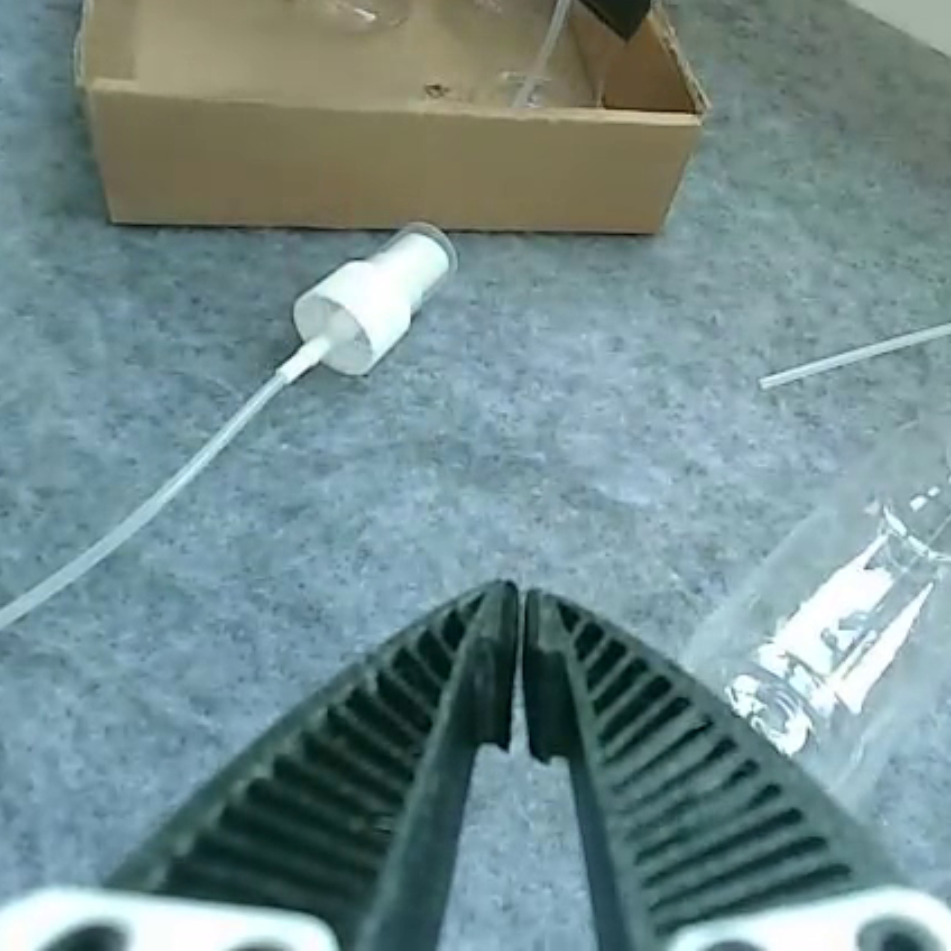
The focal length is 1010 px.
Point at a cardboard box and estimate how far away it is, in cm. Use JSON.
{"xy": [238, 115], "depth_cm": 23.7}
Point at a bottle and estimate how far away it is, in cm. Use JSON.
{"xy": [831, 649], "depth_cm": 22.4}
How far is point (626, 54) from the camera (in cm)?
32.4
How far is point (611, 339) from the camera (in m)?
0.272
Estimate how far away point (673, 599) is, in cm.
22.4
